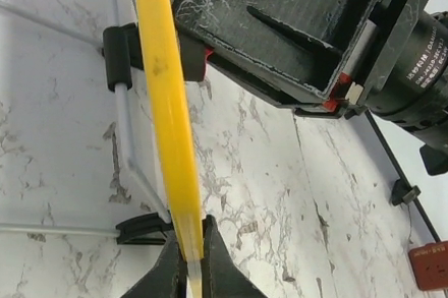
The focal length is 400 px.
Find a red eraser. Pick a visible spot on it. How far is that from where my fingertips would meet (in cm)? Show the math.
Where the fingertips would meet: at (196, 240), depth ≈ 14.9 cm
Red eraser: at (441, 264), depth ≈ 51.4 cm
Ahead = object depth - fingertip depth = 51.4 - 14.9 = 36.5 cm
Right of the fingertips ≈ 31.4 cm
Down from the fingertips ≈ 7.8 cm
Total distance = √(ahead² + right² + down²) = √(36.5² + 31.4² + 7.8²) = 48.8 cm
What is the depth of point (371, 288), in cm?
44.8
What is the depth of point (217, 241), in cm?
13.2
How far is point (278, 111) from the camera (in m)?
0.45
